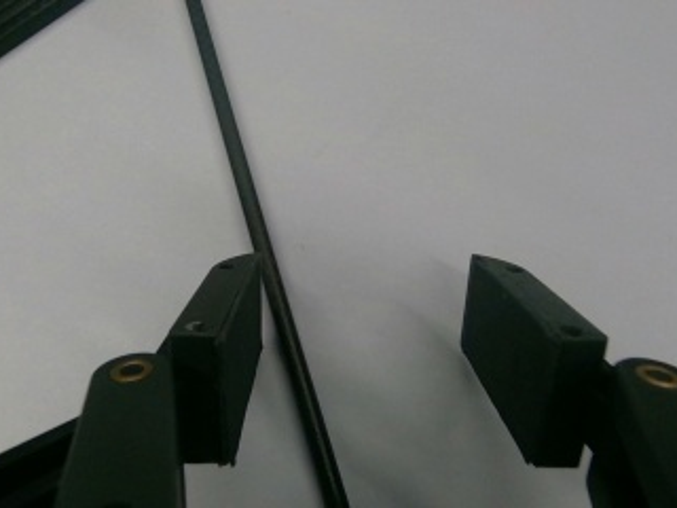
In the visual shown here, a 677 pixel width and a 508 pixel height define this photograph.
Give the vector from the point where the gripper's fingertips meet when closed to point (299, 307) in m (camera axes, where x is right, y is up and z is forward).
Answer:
(-0.014, -0.005, 0.005)

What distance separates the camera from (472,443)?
0.348ft

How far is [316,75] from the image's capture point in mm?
156

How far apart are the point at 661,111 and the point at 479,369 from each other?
12.8cm

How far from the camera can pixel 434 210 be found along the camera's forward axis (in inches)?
5.27

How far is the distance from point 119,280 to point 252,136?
0.192 feet

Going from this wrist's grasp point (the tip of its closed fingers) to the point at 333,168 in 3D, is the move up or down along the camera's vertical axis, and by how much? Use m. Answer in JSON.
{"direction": "up", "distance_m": 0.034}

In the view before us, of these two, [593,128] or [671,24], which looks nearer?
[593,128]

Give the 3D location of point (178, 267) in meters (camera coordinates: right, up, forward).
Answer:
(-0.043, -0.004, 0.120)

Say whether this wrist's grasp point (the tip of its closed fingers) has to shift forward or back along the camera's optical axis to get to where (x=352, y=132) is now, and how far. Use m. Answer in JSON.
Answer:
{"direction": "forward", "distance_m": 0.033}

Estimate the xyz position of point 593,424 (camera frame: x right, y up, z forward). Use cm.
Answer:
(3.6, -2.4, 6.7)

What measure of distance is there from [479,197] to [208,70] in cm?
9.8

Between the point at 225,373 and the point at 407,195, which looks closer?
the point at 225,373

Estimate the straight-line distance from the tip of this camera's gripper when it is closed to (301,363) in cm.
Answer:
2.2

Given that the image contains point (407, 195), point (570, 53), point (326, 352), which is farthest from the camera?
point (570, 53)

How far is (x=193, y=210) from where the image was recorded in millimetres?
129

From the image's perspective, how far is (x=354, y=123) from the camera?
0.482 ft

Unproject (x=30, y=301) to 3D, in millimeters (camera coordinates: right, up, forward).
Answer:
(-79, -12, 113)

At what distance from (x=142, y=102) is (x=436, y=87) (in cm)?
9.7

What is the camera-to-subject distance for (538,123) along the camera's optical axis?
0.15m

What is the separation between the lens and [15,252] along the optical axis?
0.12 m

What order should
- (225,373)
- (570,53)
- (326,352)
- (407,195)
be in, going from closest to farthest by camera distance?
(225,373), (326,352), (407,195), (570,53)

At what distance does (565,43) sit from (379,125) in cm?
8.3

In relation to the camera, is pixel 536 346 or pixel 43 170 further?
pixel 43 170

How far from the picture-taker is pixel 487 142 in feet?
0.48

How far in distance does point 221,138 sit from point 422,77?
0.07m

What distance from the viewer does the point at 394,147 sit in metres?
0.14
